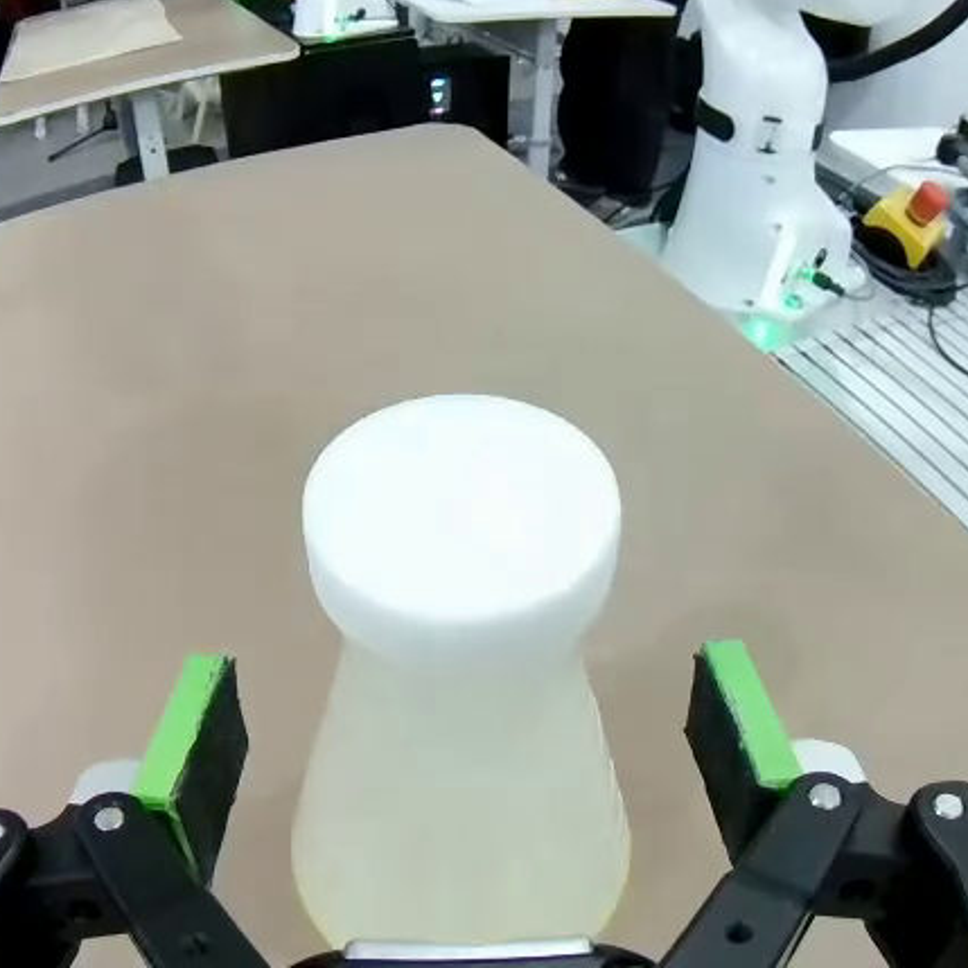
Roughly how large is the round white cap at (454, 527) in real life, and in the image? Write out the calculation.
Real size: about 4.7 cm
Edges: (307, 541), (620, 513)
Apparent size = sqrt((620 - 307)^2 + (541 - 513)^2) = 314 px
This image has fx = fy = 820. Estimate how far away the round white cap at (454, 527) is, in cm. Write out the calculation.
Distance from the camera = focal length * real size / apparent size = 820 * 4.7 / 314 = 12.3 cm
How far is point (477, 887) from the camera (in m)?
0.147
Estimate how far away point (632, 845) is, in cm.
24.6
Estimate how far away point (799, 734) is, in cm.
27.3
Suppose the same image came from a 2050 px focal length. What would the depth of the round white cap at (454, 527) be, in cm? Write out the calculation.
Distance from the camera = focal length * real size / apparent size = 2050 * 4.7 / 314 = 30.7 cm
